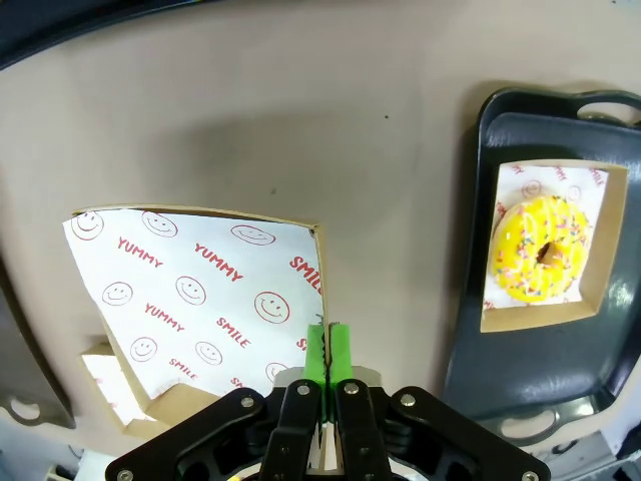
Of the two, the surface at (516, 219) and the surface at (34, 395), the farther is the surface at (34, 395).
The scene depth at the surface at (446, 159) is 26 centimetres.
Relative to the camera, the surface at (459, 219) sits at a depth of 28 centimetres.
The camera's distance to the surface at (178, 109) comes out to 25 centimetres.
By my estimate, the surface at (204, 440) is 8 centimetres from the camera.
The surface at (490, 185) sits 24 centimetres from the camera.
